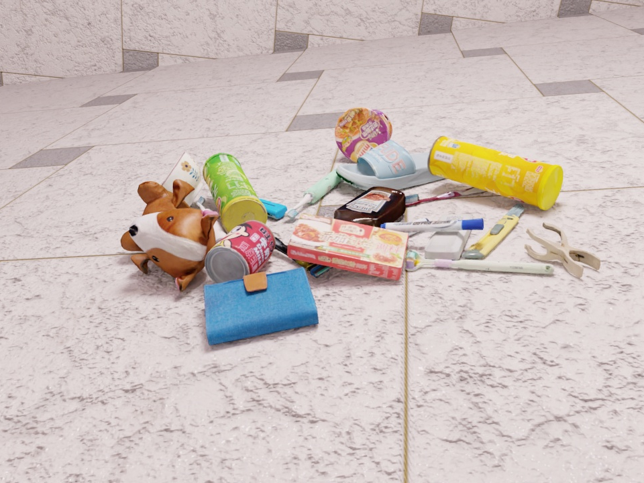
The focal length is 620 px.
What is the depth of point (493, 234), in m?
0.885
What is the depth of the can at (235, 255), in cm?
84.5
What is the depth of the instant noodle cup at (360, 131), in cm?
126.6
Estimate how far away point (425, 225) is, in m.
0.856
